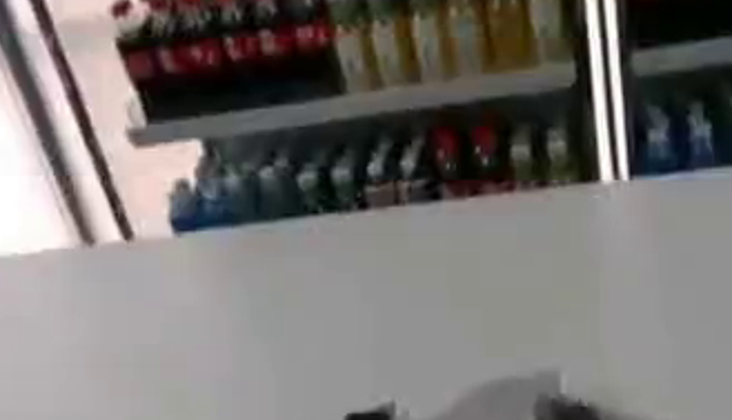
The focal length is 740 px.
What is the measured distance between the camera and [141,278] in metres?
0.645

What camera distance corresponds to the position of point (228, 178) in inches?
60.54

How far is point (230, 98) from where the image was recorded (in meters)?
1.490

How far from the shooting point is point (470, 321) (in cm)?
46.2

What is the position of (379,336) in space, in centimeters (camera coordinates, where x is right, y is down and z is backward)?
(0.9, 8.1, -47.0)

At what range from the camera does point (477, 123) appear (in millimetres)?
1486

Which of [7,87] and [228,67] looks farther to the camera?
[7,87]

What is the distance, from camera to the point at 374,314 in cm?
49.6

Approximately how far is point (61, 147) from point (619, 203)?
2083 millimetres

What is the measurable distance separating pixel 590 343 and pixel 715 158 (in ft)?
3.316

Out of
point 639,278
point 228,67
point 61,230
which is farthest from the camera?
point 61,230

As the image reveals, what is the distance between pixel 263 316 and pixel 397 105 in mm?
906

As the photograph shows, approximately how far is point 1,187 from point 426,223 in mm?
2219

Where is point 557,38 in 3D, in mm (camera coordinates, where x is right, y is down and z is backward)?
(336, -299, -1285)

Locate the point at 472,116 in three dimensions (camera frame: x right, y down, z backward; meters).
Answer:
(0.222, -0.190, -1.519)

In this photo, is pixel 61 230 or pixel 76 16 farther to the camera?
pixel 61 230

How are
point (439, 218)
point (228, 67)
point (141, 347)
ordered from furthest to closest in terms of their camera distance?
1. point (228, 67)
2. point (439, 218)
3. point (141, 347)

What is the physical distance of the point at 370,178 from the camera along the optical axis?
1.467 m

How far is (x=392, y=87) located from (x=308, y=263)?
84.2 centimetres

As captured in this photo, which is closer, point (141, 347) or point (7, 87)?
point (141, 347)

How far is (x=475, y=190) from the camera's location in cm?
140.4

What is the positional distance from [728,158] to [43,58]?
188.0 cm

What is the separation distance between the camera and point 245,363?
47.6cm
